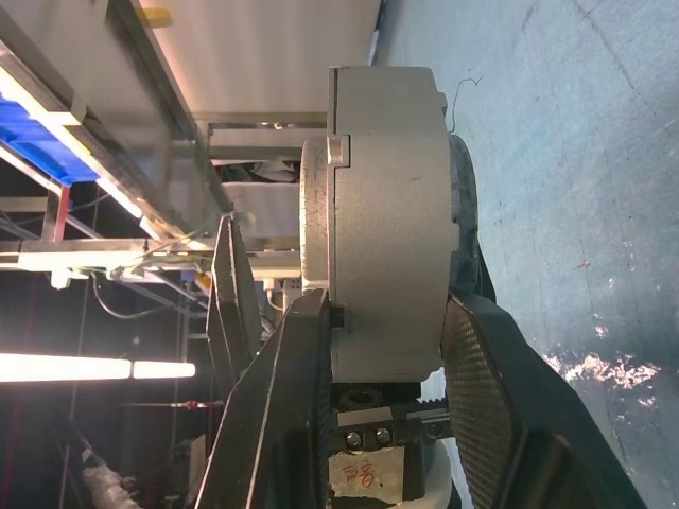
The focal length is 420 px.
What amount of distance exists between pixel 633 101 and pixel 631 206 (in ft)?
0.13

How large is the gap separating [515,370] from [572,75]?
0.19 metres

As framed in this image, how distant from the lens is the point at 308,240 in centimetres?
9.5

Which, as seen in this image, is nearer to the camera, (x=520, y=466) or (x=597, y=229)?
(x=520, y=466)

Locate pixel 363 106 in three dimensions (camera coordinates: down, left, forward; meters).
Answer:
(-0.035, -0.006, 0.097)

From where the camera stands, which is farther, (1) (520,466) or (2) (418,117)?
(2) (418,117)

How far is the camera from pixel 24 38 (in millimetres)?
371

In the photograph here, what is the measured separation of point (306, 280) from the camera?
97 mm

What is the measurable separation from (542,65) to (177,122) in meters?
0.75

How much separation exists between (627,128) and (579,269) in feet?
0.21

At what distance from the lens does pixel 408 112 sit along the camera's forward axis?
9.6 cm

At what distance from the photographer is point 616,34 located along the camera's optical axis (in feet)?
0.56

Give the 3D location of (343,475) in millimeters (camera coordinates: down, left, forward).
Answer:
(62, -2, 119)

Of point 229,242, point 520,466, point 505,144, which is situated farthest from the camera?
point 505,144

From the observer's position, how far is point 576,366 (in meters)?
0.20

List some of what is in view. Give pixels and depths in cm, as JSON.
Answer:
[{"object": "housing", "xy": [386, 211], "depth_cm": 8.8}]

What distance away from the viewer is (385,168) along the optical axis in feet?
0.29

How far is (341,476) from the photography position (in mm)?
119
